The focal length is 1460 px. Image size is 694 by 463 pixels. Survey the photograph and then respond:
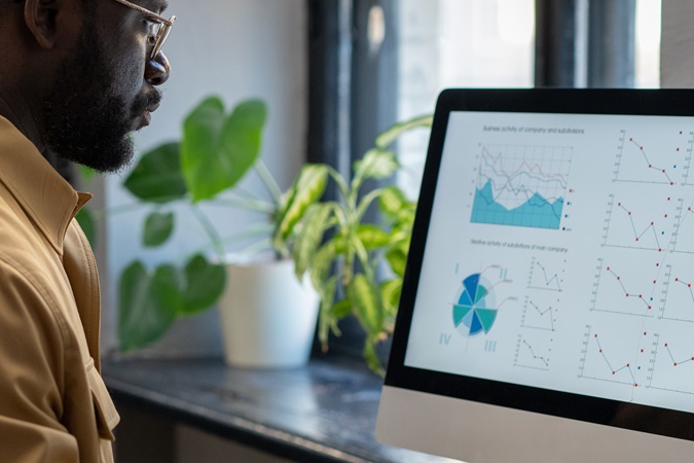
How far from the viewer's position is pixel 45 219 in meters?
1.13

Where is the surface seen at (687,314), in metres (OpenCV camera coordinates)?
(0.29, 0.07, 1.27)

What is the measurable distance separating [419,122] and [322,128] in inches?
24.6

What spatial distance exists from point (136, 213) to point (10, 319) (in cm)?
182

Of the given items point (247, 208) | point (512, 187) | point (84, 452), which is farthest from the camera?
point (247, 208)

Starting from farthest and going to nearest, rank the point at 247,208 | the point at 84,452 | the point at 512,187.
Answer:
the point at 247,208 > the point at 512,187 > the point at 84,452

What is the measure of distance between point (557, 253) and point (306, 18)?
5.01 feet

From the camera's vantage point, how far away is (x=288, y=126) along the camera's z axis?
283 cm

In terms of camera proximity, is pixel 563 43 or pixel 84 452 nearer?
pixel 84 452

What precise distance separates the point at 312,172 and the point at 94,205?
19.9 inches

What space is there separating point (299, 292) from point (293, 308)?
0.10ft

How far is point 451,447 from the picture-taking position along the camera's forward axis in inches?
55.7

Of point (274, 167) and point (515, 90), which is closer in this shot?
point (515, 90)

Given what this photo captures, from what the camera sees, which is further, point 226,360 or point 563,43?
point 226,360

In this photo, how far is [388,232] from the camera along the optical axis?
2.55 metres

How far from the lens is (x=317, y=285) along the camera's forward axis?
233cm

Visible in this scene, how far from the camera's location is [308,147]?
9.24 feet

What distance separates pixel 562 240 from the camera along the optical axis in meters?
1.36

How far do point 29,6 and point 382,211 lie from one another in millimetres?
1243

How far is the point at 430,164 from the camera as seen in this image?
1488mm

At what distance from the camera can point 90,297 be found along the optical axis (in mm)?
1237

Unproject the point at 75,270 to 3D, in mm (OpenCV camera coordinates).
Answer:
(-229, 33, 1225)

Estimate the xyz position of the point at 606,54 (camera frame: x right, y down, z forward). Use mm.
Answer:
(387, -266, 2200)
